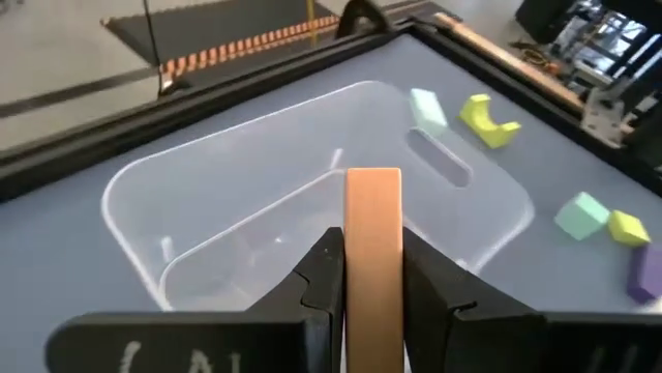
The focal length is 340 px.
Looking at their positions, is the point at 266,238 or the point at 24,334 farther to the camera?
the point at 266,238

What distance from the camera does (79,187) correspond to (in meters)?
0.21

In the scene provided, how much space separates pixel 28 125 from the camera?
1175 millimetres

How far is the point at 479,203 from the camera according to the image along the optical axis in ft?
0.74

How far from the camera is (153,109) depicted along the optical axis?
246 millimetres

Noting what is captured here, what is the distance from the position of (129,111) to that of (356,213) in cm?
21.9

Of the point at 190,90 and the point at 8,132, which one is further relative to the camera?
the point at 8,132

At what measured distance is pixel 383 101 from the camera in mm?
243

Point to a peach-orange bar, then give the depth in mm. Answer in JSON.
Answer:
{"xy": [373, 249], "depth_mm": 86}

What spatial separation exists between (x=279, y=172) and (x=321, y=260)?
0.17 metres

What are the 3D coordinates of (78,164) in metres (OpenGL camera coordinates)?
(-0.158, 0.016, -0.204)

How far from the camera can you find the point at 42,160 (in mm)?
190

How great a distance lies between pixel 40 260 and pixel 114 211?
90mm

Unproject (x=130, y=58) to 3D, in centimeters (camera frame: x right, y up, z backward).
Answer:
(-95.2, 61.4, -155.6)

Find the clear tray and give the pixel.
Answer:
(207,224)

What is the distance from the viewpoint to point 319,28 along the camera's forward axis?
2282 mm

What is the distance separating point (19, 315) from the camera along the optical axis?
16.2cm

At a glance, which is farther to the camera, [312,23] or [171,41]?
[312,23]

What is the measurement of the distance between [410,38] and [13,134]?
1.37m
